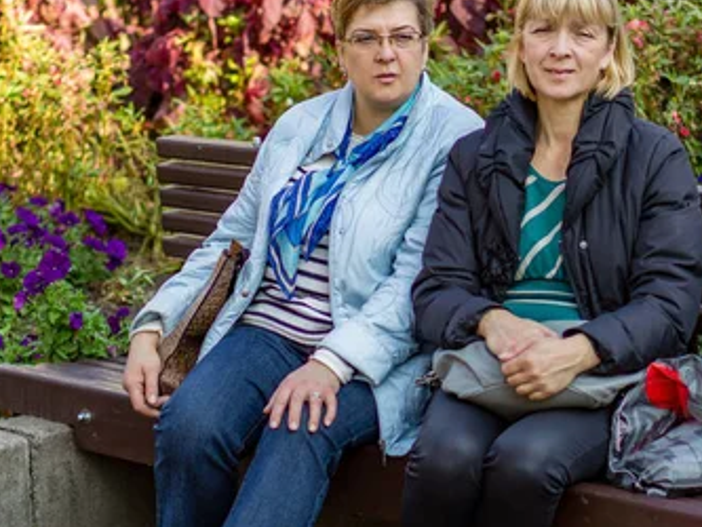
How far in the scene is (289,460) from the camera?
374 cm

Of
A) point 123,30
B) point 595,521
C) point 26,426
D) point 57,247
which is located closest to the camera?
point 595,521

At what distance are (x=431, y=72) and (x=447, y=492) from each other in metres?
2.26

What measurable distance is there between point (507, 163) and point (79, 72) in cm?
296

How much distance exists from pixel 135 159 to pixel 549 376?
3.23 metres

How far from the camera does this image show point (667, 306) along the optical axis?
3689 millimetres

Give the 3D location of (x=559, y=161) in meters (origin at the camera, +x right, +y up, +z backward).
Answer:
(0.43, 0.21, -3.90)

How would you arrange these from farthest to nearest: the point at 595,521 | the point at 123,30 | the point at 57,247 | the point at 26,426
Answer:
the point at 123,30 > the point at 57,247 > the point at 26,426 > the point at 595,521

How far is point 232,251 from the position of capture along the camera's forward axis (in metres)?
4.25

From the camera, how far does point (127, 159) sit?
654cm

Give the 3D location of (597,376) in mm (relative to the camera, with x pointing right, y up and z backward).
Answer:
(483, -221, -3689)

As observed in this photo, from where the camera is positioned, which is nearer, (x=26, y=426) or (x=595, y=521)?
(x=595, y=521)

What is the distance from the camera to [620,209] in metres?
3.77

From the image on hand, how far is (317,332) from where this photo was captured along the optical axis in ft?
13.5

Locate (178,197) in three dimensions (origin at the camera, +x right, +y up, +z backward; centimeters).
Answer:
(-48, 18, -519)

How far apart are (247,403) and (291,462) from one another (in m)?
0.25

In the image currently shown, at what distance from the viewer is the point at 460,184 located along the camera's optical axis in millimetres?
3929

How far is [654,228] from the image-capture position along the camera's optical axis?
3.75 meters

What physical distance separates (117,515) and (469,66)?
68.5 inches

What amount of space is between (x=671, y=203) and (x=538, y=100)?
1.26 ft

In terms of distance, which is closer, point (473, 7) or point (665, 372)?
point (665, 372)

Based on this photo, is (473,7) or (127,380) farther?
(473,7)

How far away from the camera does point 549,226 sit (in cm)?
385
